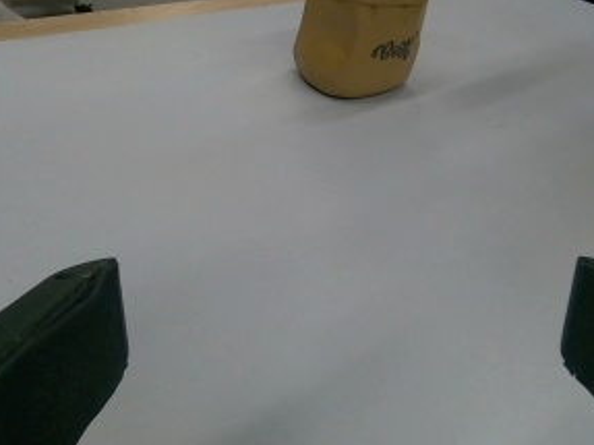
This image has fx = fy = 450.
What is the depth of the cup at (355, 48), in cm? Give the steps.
True size ≈ 8.3 cm
Endpoints: (294, 48), (419, 48)
Apparent size = 419 − 294 = 125 px
Depth = focal length × true size / apparent size = 450 × 8.3 / 125 = 29.9 cm
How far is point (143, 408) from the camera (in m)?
0.141
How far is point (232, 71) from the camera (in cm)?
31.6
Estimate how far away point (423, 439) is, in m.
0.143
